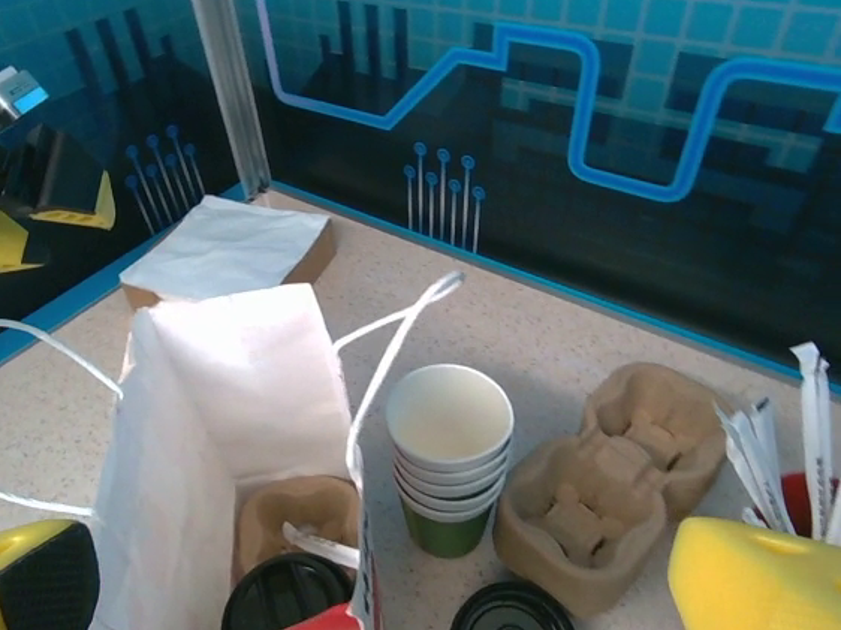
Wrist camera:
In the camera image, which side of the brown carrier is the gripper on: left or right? Left.
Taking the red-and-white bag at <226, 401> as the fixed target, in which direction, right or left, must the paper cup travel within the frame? Left.
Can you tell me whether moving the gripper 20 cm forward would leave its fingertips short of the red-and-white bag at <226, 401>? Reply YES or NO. YES.
